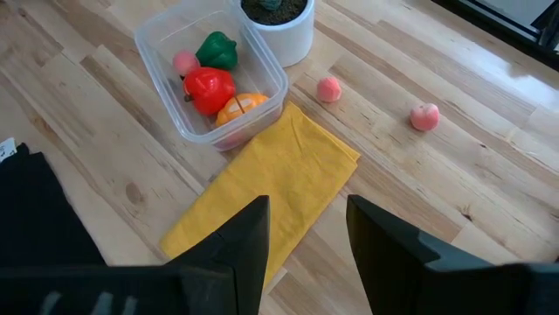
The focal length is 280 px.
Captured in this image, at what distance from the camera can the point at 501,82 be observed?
1.186 ft

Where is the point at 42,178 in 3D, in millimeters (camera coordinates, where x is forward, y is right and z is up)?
(359, -311, -26)

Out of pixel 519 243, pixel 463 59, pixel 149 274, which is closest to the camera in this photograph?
pixel 149 274

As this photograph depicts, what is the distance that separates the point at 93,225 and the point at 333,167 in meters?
0.301

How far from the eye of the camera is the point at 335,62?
1.270ft

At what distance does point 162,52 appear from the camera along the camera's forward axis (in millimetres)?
356

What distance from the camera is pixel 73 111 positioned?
393 mm

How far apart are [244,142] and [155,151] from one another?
117 millimetres

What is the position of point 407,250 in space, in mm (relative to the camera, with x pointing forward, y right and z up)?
(64, 28, -21)

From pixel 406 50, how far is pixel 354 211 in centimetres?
36.3

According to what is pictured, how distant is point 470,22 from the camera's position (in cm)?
39.0

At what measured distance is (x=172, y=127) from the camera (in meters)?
0.376

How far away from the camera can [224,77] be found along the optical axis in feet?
1.124

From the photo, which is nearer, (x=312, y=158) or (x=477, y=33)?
(x=312, y=158)

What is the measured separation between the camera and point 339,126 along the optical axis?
14.18 inches

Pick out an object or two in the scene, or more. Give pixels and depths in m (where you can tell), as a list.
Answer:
- white pot (284, 31): 0.324 m
- clear tupperware (153, 39)
- yellow cloth (272, 197)

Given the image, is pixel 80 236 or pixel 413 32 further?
pixel 413 32

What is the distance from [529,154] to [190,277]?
42.3cm
